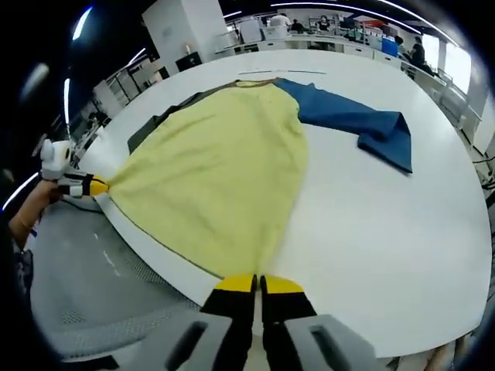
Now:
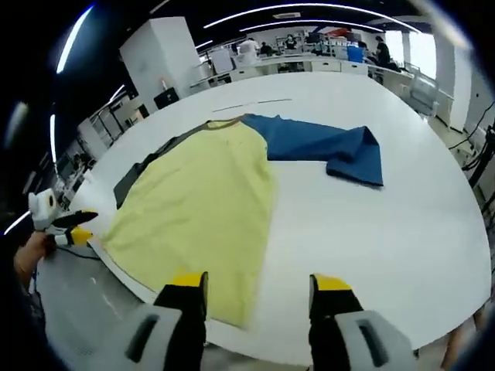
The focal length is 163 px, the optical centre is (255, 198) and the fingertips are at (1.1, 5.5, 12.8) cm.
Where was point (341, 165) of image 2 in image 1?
[373, 142]
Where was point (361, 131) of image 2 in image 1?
[396, 115]
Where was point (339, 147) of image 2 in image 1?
[372, 124]
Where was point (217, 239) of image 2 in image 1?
[239, 192]
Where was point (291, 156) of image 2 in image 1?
[324, 123]
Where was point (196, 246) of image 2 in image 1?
[215, 197]
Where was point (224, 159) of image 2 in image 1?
[252, 114]
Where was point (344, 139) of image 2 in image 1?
[378, 118]
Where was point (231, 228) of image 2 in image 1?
[256, 181]
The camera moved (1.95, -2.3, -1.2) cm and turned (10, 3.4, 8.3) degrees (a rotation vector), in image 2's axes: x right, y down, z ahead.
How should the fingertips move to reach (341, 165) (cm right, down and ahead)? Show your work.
Match in image 1: (373, 142)
Lens distortion: too large to triangulate
Depth: about 21.3 cm
Right of the camera: about 12.6 cm
Down from the camera: about -4.8 cm
From the fingertips = (right, down, depth) - fingertips = (12.6, -4.8, 21.3) - (1.1, 5.5, 12.8) = (11.5, -10.3, 8.5) cm
Is that point where the fingertips would close? no
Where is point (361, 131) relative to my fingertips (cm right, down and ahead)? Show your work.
Match in image 1: (396, 115)
Lens distortion: too large to triangulate
Depth: about 22.1 cm
Right of the camera: about 18.3 cm
Down from the camera: about -11.7 cm
From the fingertips = (right, down, depth) - fingertips = (18.3, -11.7, 22.1) - (1.1, 5.5, 12.8) = (17.2, -17.2, 9.3) cm
Is that point where the fingertips would close? no
